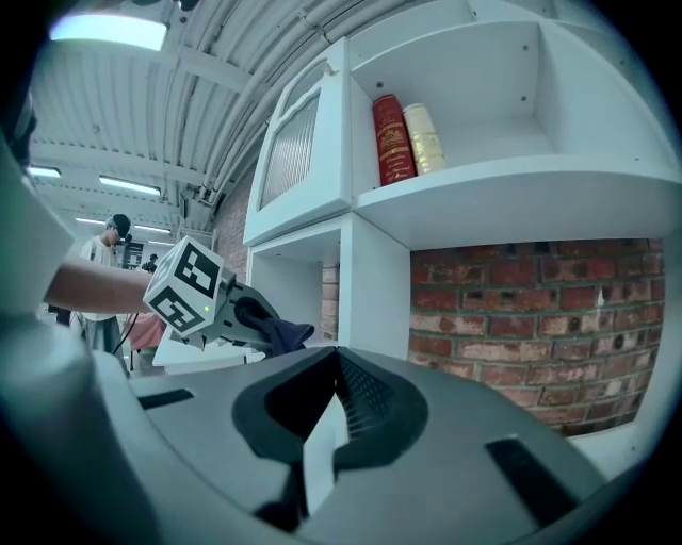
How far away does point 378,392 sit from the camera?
0.061 metres

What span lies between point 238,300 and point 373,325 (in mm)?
193

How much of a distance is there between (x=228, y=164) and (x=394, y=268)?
2240 mm

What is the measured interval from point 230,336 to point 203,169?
3.308 meters

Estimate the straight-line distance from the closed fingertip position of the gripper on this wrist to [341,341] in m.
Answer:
0.056

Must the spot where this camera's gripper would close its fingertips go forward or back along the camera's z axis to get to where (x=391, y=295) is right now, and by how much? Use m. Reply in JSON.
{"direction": "forward", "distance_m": 0.133}

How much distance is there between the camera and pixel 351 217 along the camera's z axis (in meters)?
0.165

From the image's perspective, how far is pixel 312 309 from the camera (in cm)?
46.9

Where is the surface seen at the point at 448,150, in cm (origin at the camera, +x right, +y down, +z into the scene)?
(25.9, -28.7, 29.0)

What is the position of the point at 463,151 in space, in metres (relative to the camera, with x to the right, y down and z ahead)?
(0.286, -0.275, 0.269)

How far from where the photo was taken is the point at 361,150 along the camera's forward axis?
18.7cm

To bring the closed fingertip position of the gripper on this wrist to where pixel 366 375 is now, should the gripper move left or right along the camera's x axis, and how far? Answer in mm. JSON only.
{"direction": "right", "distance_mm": 20}

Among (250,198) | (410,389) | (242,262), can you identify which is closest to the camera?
(410,389)

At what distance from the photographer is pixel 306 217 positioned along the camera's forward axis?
19.6cm

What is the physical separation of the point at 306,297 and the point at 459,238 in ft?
1.292

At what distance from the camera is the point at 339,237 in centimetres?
20.8

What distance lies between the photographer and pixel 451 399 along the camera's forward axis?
1.60 inches

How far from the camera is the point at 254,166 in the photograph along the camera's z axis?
1.472 m

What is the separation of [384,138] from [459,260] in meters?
0.305

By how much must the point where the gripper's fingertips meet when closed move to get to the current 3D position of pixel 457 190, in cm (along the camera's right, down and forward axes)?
(10.5, -11.9, 0.2)

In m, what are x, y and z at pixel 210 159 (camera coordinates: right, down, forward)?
(-1.959, -1.678, 1.750)

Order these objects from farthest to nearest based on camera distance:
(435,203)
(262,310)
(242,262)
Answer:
(242,262) > (262,310) > (435,203)

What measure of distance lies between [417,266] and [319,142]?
1.159 feet

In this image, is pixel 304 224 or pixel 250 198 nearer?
pixel 304 224

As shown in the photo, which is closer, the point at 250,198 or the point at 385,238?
the point at 385,238

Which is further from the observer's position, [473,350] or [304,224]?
[473,350]

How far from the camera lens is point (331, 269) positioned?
581mm
